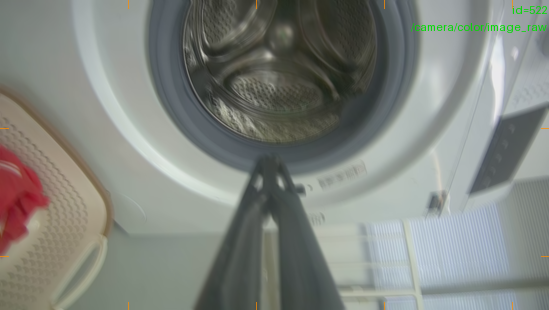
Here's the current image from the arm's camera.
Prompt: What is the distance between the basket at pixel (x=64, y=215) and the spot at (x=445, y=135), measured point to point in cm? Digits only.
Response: 65.9

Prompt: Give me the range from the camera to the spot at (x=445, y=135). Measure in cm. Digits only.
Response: 28.5

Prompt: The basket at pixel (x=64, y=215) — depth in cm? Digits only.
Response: 38.2

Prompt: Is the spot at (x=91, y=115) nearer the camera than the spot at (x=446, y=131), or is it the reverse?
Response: spot at (x=446, y=131)

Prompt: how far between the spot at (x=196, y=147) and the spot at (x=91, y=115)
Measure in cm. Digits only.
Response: 17.1

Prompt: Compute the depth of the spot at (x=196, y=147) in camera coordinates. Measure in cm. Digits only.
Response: 37.0

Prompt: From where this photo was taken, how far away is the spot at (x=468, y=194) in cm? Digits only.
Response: 34.4

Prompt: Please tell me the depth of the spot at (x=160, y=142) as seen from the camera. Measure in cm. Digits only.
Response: 36.9

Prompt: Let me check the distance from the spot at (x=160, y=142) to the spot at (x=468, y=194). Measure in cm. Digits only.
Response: 53.9

